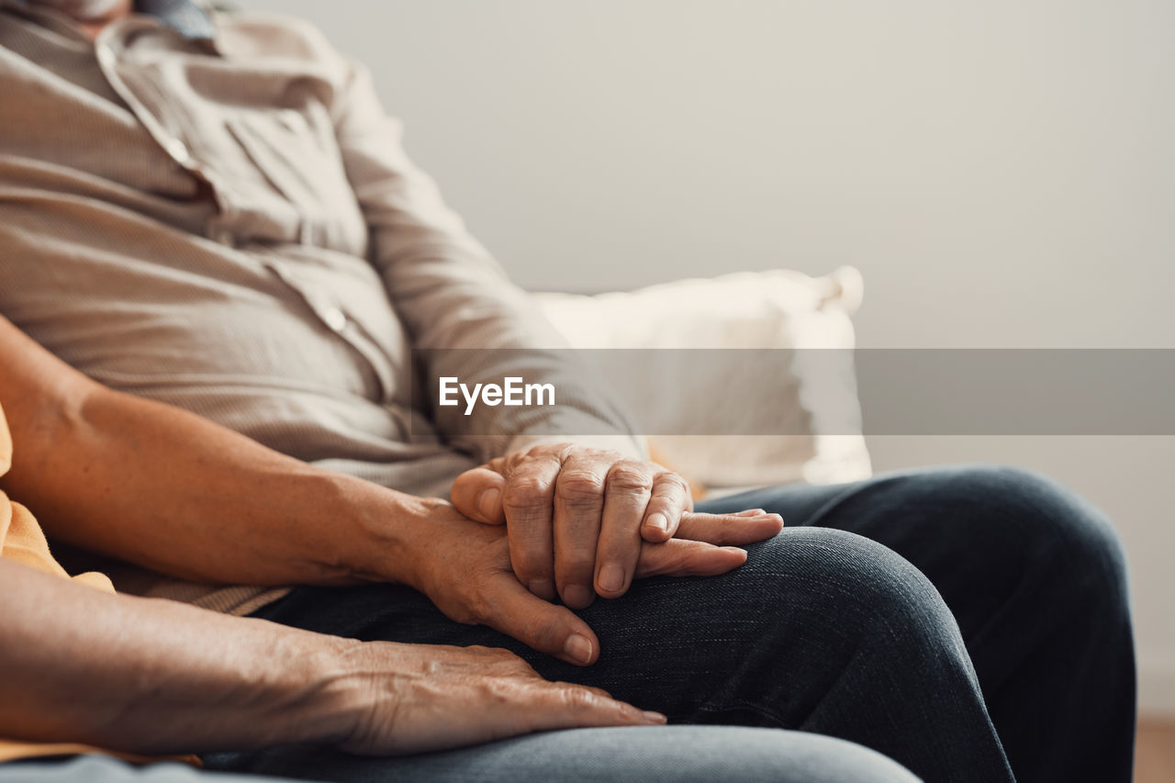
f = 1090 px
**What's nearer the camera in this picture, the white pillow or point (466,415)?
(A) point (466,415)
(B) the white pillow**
A

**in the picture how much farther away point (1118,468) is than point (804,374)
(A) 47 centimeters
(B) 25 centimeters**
B

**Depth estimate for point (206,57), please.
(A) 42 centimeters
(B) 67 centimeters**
B

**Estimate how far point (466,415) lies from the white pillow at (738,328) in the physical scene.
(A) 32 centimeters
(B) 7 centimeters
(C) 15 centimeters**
A

